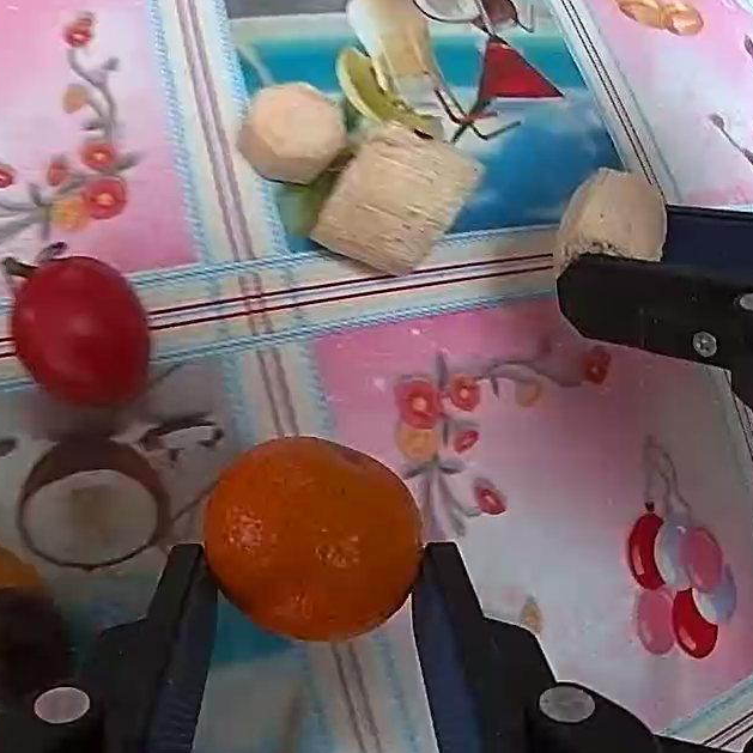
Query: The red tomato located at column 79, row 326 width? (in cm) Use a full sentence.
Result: The span of the red tomato located at column 79, row 326 from edge to edge is 2.9 cm.
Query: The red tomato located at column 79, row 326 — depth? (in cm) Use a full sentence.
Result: Looking through the camera, the red tomato located at column 79, row 326 is about 14.3 cm away.
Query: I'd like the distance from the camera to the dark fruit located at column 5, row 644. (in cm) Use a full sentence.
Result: In this image, the depth of the dark fruit located at column 5, row 644 is roughly 12.4 cm.
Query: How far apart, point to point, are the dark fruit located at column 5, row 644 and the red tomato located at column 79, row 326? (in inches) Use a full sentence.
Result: The distance from the dark fruit located at column 5, row 644 to the red tomato located at column 79, row 326 is 2.5 in.
